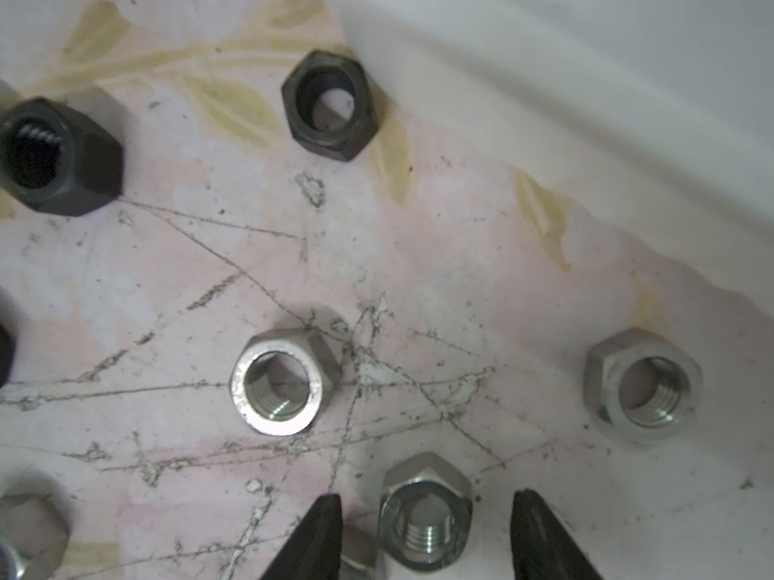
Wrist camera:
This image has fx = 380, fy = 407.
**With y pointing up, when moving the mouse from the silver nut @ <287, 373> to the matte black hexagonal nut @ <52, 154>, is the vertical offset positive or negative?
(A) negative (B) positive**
(B)

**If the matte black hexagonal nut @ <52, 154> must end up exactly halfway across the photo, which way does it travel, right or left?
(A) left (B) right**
(B)

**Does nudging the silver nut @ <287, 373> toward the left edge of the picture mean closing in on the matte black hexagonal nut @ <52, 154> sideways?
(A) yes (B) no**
(A)

